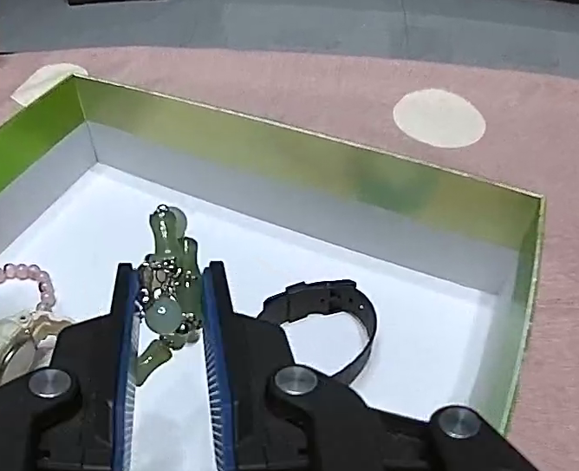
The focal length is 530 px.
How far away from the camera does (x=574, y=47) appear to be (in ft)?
4.489

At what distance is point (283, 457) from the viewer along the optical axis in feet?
0.243

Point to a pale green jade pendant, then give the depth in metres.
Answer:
[166,275], 0.128 metres

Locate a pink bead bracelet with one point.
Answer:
[9, 297]

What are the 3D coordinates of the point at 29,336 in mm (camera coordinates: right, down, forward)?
(-114, 49, 219)

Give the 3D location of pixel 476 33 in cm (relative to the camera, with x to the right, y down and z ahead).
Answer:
(56.5, -55.0, 140.5)

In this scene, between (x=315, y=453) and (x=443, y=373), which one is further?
(x=443, y=373)

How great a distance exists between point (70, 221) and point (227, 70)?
0.190 meters

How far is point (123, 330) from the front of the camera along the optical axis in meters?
0.096

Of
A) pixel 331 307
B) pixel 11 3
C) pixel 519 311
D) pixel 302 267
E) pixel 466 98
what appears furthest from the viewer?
pixel 11 3

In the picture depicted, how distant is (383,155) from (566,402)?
6.16 inches

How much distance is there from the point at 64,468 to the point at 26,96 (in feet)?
1.370

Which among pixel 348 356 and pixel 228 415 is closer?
pixel 228 415

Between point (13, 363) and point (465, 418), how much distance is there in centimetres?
20.5

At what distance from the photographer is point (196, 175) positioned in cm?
30.7

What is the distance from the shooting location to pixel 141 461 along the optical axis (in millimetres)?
213

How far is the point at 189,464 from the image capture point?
21.4cm

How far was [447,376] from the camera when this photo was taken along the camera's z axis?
0.802 ft

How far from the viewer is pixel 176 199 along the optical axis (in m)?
0.321
